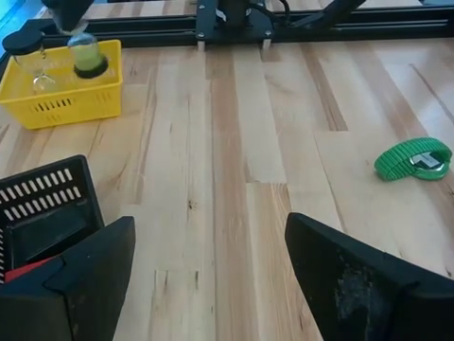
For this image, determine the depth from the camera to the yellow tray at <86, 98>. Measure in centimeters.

37.9 centimeters

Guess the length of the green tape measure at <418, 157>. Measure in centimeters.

7.8 centimeters

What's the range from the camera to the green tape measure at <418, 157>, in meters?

0.322 meters

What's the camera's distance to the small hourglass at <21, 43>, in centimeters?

35.4 centimeters

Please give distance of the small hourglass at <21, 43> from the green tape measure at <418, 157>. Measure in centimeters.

46.0 centimeters

